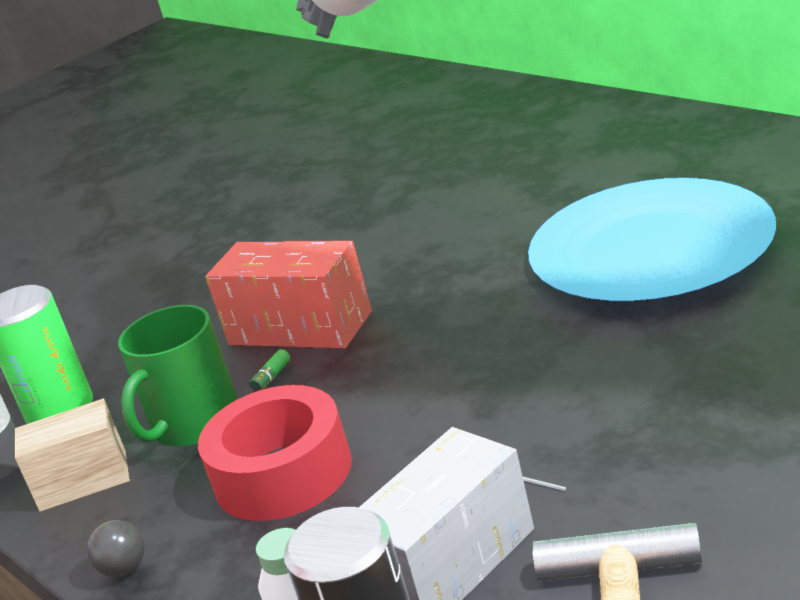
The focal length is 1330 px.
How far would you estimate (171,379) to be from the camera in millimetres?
1118

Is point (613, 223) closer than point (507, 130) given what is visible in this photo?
Yes

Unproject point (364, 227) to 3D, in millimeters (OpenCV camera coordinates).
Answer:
(-39, -79, 1442)

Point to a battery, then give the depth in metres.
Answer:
(269, 370), 1.206 metres

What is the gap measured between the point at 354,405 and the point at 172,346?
178mm

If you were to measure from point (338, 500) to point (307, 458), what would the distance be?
0.149 ft

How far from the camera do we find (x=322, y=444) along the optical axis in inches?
40.48

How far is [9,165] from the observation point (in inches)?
73.51

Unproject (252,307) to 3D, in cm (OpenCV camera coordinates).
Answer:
(-13.9, 0.7, 124.8)

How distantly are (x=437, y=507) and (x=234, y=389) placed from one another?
0.348m

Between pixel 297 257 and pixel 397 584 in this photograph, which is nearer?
pixel 397 584

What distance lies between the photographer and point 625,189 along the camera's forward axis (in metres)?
1.348

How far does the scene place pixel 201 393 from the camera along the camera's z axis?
44.63 inches

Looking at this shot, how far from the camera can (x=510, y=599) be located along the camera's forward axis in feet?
2.954

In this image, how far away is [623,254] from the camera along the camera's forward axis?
1257mm

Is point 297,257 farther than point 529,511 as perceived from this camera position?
Yes

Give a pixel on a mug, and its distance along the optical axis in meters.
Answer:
[174,375], 1.117 meters

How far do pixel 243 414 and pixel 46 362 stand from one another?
21.8 cm

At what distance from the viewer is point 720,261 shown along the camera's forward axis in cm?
119.6
